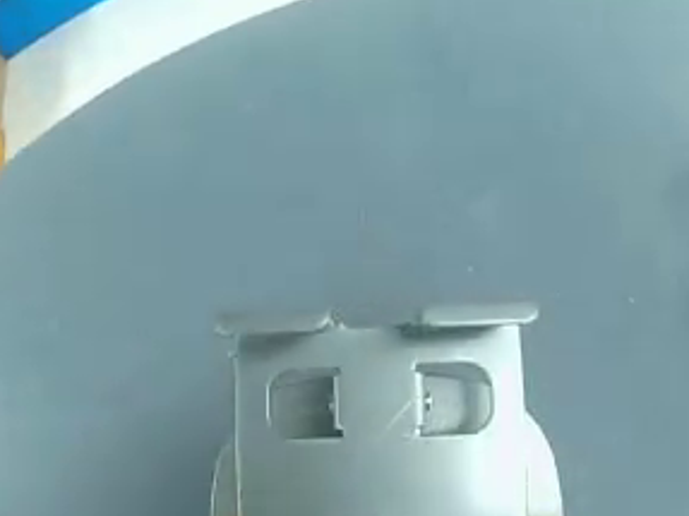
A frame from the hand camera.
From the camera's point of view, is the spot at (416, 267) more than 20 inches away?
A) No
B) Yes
A
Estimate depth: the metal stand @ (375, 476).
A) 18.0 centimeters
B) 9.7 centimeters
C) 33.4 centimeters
B
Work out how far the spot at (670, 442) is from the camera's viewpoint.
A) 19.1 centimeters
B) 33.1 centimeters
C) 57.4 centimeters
A
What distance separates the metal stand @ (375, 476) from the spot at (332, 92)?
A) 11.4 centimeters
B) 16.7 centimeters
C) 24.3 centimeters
C
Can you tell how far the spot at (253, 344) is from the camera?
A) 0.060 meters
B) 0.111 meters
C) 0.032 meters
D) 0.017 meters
B
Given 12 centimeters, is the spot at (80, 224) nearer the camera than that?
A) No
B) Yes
A
